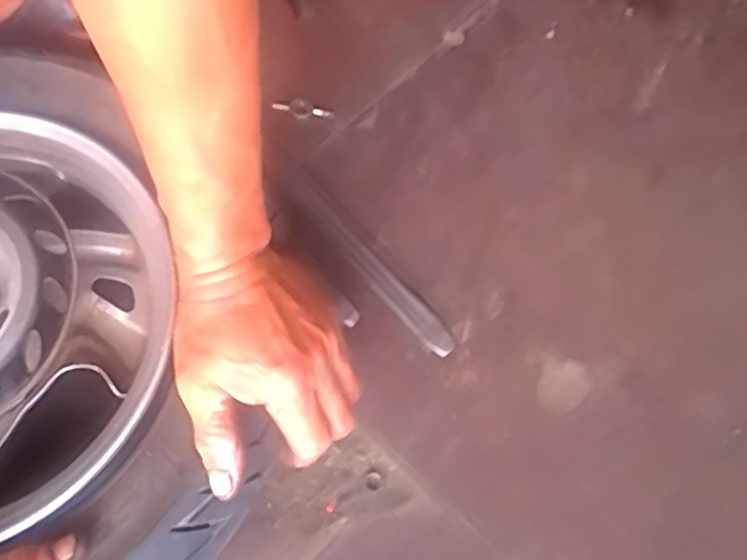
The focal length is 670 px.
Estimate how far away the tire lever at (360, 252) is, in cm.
46.9
